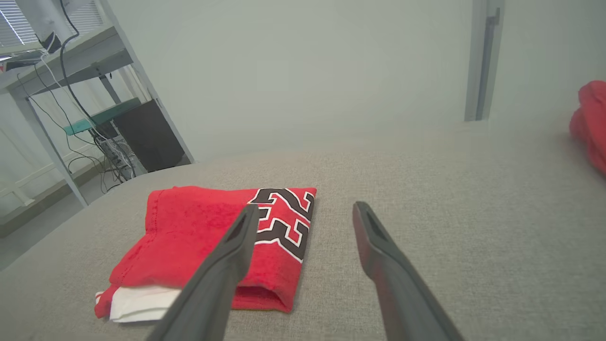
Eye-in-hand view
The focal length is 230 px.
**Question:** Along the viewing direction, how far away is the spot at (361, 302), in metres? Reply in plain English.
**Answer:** The camera is separated from the spot at (361, 302) by 0.177 m.

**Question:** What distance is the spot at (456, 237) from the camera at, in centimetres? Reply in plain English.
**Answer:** Along the camera's viewing axis, the spot at (456, 237) is 19.9 cm out.

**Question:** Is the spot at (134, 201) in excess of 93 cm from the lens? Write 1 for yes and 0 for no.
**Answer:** 0

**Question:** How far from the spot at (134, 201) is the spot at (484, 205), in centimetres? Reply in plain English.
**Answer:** The real-world distance between the spot at (484, 205) and the spot at (134, 201) is approximately 55.4 cm.

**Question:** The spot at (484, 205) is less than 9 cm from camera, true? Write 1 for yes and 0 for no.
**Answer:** 0

